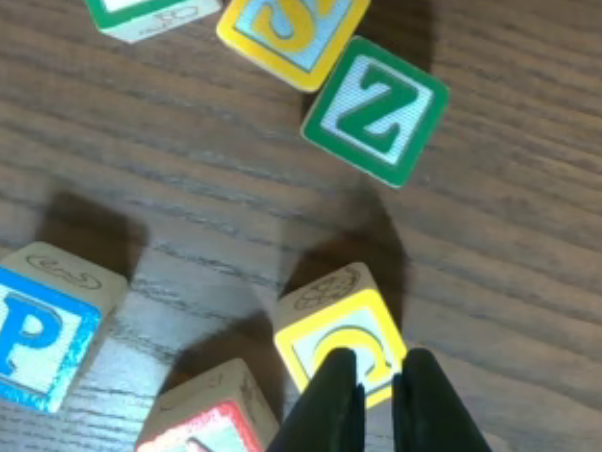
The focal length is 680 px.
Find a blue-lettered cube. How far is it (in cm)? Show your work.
Position in the image: (46, 300)
Edges: (2, 397), (68, 253)
Span in the image = √((68 - 2)² + (397 - 253)²) = 158 px
True span ≈ 3.9 cm
Distance = focal length · true span / span in the image = 680 · 3.9 / 158 = 16.8 cm
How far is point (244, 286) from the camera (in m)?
0.20
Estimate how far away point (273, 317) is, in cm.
20.4
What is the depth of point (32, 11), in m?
0.19
